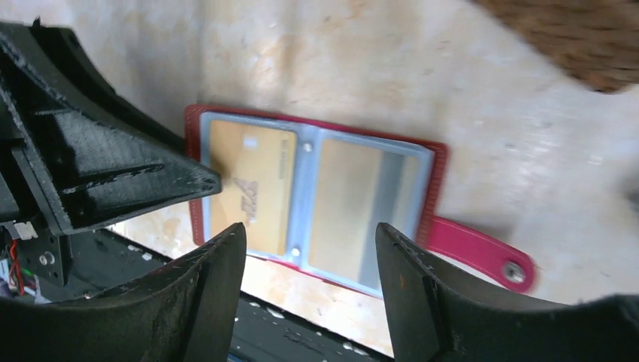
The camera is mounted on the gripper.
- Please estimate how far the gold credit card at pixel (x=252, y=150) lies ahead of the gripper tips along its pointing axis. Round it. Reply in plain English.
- In the gripper's forward direction, the gap from the tips to the gold credit card at pixel (x=252, y=150) measures 0.06 meters.
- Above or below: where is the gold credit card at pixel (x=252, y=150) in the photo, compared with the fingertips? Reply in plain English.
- In the photo, the gold credit card at pixel (x=252, y=150) is above the fingertips.
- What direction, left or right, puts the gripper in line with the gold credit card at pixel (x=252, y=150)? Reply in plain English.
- To line up with the gold credit card at pixel (x=252, y=150), the gripper must shift left.
